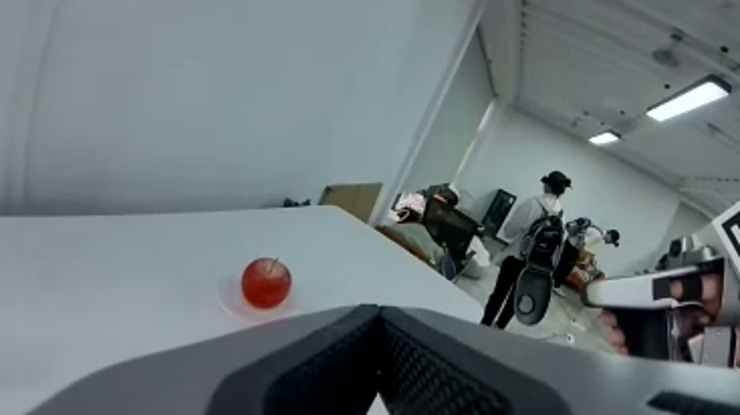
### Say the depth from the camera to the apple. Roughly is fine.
43 cm.

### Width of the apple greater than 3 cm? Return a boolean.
True

